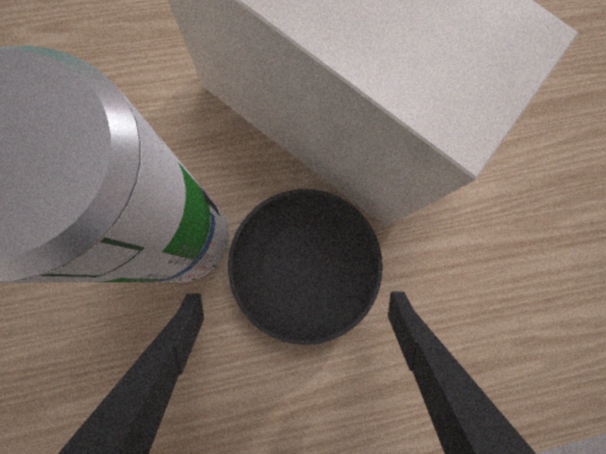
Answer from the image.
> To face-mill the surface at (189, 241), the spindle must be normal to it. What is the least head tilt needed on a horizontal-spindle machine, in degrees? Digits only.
0
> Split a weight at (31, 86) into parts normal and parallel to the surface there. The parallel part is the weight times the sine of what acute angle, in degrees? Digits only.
0
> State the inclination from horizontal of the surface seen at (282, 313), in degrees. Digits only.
36
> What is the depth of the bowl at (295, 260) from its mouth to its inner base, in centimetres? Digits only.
1.9
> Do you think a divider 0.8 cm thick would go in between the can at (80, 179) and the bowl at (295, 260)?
No
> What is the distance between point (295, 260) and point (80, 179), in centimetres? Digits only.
14.0
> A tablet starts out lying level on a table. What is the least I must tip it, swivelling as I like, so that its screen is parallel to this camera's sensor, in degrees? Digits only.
10
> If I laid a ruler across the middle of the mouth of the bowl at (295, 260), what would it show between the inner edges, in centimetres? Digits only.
7.9
